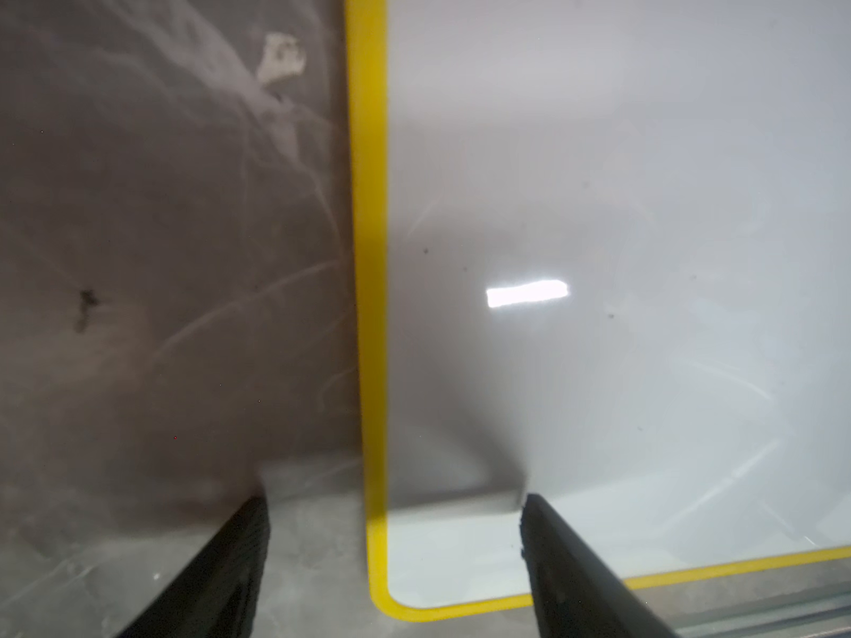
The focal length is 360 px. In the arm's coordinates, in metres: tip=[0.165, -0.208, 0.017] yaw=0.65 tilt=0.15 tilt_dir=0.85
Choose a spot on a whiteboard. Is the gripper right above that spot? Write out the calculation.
Whiteboard: at (636, 176)
Going straight down, the gripper lands at: (394, 502)
Error right in the image ≈ 0.045 m
Error up in the image ≈ 0.079 m
Image right, in the arm's axes = (cos(yaw), sin(yaw)) = (cos(0.65), sin(0.65)) = (0.796, 0.605)
Image up, in the arm's axes = (-sin(yaw), cos(yaw)) = (-0.605, 0.796)
Move = error right · image right + error up · image up = 0.045 · (0.796, 0.605) + 0.079 · (-0.605, 0.796) = (-0.012, 0.090) m
New position = tip + move = (0.165, -0.208) + (-0.012, 0.090) = (0.153, -0.118) m
Distance to move = √((-0.012)² + 0.090²) = 0.091 m
Lined up (within 0.02 m)? 0.091 ≥ 0.02, so no
